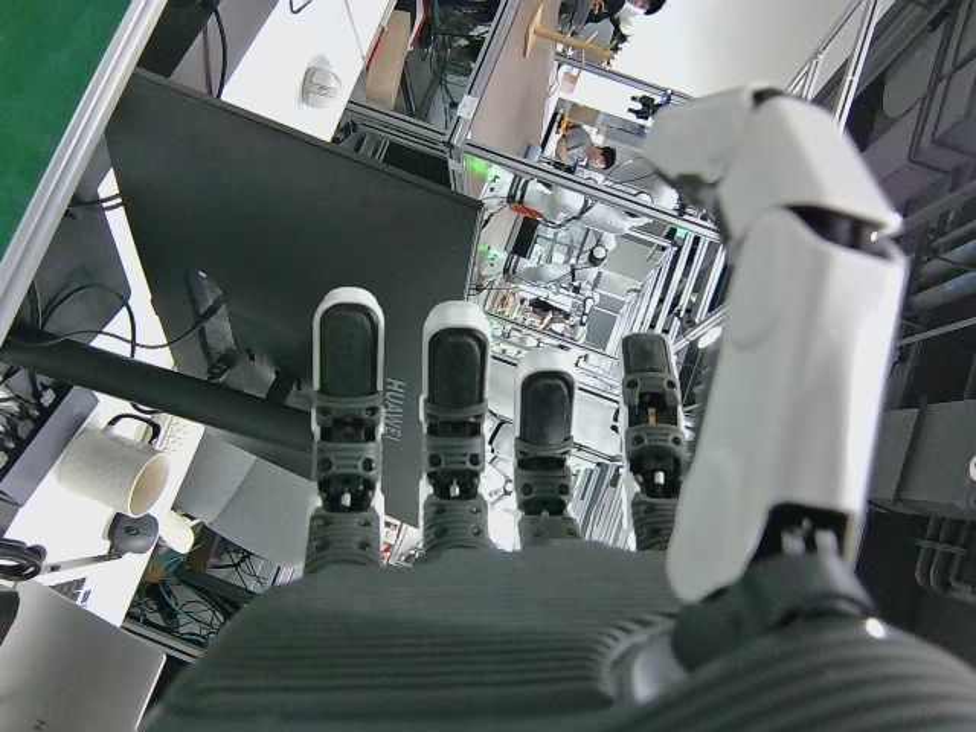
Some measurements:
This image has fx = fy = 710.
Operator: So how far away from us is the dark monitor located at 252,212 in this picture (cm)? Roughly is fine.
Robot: Approx. 56 cm
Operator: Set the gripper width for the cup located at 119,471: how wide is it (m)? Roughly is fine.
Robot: Approx. 0.12 m
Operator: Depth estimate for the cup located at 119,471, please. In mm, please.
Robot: Approx. 822 mm
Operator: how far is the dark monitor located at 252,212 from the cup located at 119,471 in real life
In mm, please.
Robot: Approx. 431 mm
